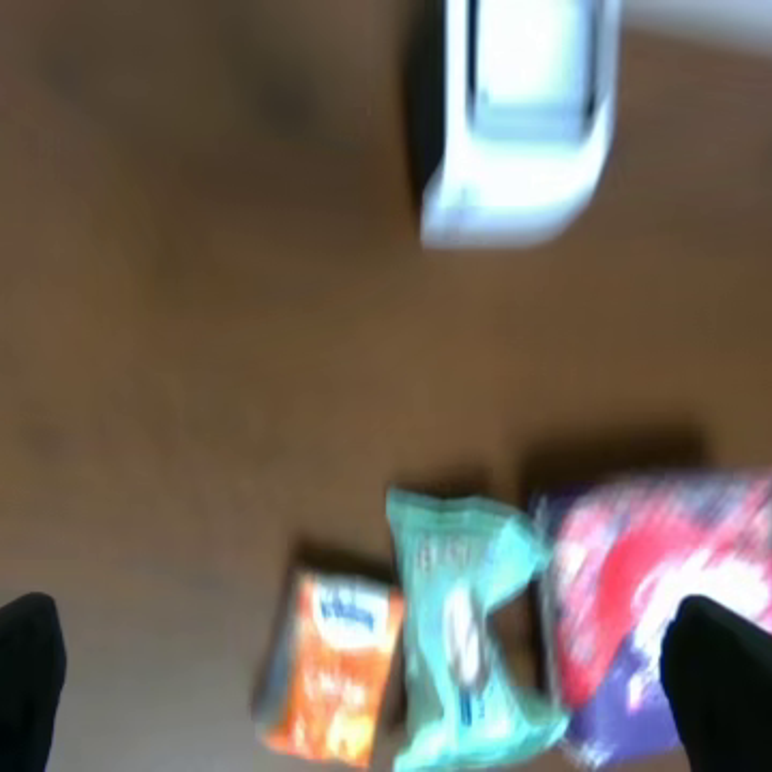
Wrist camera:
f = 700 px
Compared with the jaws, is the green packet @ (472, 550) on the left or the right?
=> right
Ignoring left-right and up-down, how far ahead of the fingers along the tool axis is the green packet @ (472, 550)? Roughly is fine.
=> approx. 8in
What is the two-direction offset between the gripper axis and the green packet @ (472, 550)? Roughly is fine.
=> 2in to the right, then 6in down
